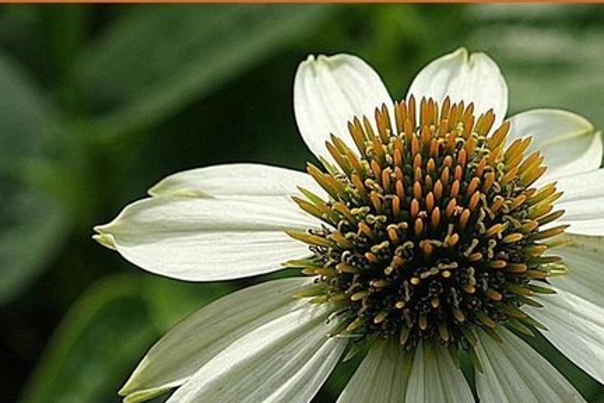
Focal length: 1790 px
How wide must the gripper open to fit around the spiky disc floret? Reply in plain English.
I'd estimate 36 mm.
